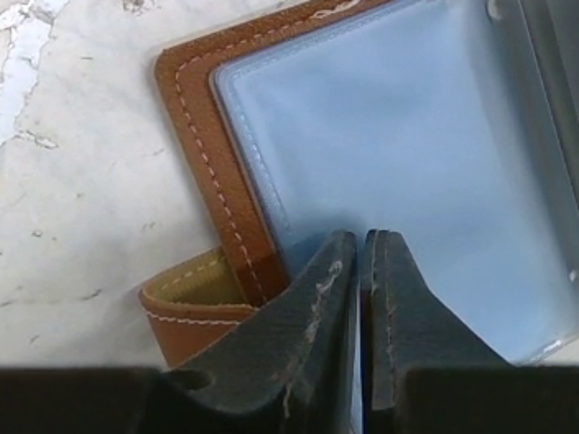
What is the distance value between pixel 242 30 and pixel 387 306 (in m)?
0.069

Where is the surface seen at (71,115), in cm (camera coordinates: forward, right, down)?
(13.9, -4.0, -1.9)

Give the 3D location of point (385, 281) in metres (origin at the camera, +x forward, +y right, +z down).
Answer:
(0.110, 0.015, 0.010)

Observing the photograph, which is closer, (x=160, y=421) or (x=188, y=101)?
(x=160, y=421)

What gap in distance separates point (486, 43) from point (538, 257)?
53mm

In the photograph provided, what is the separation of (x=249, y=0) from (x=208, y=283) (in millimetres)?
57

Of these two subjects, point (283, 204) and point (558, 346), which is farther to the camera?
point (558, 346)

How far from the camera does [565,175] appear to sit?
0.527 feet

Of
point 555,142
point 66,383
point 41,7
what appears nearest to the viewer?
point 66,383

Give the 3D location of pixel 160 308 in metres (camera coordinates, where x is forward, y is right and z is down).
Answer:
(0.144, -0.024, 0.017)

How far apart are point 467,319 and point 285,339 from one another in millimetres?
87

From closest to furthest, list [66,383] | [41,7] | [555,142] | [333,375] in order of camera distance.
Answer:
[66,383] < [333,375] < [41,7] < [555,142]

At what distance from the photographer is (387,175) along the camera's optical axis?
0.499 ft

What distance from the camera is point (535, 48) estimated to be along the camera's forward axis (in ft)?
0.498

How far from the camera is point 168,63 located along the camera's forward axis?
5.50 inches

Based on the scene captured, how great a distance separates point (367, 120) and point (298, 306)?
0.192 feet

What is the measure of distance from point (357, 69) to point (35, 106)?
0.202 feet

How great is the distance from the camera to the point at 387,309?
3.88 inches

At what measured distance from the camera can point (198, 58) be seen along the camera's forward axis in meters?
0.139

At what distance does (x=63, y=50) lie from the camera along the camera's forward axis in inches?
5.36

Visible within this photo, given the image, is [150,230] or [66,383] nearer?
[66,383]

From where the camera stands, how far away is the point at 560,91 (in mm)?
155

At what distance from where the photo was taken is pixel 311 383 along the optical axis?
0.077m
